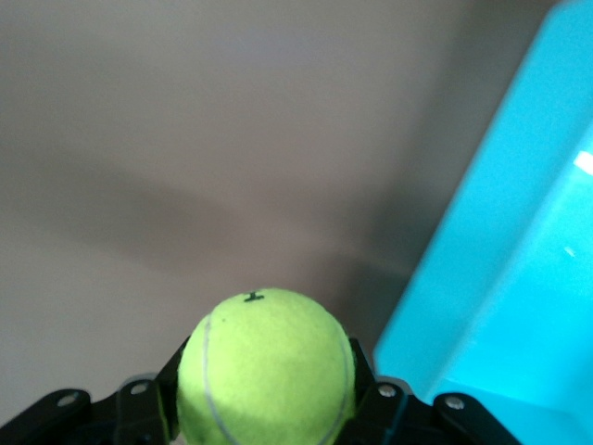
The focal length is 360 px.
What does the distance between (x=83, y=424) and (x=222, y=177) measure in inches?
7.45

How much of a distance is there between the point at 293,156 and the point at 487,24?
0.519 ft

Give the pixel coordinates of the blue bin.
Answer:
[519, 277]

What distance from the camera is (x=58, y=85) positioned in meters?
0.242

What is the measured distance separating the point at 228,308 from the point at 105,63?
207 mm

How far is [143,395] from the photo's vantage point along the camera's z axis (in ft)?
0.357

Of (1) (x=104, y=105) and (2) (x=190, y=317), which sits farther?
(2) (x=190, y=317)

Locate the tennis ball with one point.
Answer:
(268, 366)

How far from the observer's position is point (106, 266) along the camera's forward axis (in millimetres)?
286

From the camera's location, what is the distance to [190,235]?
11.03 inches

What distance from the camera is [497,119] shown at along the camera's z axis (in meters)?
0.259

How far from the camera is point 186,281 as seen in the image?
0.293 metres

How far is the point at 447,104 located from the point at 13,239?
34.3cm

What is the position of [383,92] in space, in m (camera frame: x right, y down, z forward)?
(0.059, -0.092, 0.251)

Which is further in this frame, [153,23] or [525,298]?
[525,298]

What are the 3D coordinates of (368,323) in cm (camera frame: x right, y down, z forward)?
(6.1, 8.7, 31.3)

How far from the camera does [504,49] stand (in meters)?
0.244

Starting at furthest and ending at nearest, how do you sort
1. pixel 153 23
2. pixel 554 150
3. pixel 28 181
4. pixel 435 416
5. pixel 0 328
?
pixel 0 328, pixel 28 181, pixel 153 23, pixel 554 150, pixel 435 416

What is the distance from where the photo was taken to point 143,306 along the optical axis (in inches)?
11.77
